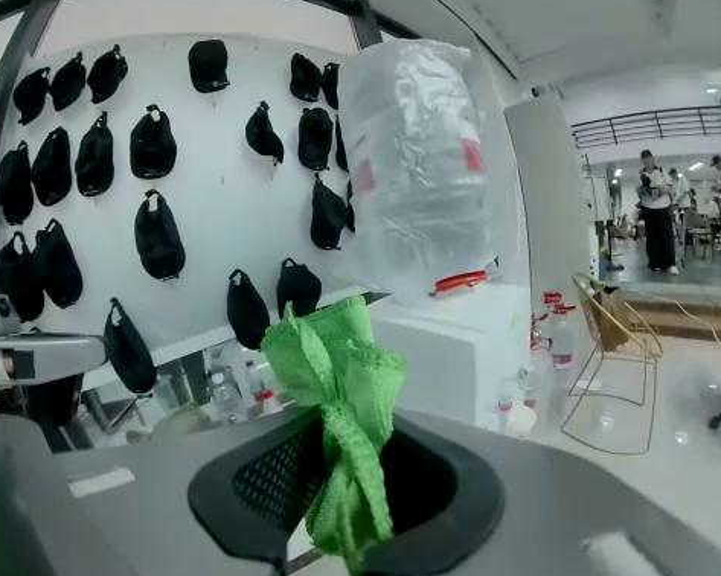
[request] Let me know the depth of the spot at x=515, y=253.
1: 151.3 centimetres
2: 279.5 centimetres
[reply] 1
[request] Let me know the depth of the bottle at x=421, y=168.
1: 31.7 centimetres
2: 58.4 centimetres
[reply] 1
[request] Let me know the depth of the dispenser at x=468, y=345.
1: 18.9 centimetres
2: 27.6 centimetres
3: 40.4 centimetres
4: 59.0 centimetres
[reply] 2
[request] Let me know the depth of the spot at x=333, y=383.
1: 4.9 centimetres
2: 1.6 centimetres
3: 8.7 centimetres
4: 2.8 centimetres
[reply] 3
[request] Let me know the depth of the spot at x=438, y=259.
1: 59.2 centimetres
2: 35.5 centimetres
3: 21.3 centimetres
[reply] 2
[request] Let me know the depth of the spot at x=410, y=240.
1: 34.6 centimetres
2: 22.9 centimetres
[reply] 1
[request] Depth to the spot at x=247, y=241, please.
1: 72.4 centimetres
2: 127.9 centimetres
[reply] 1
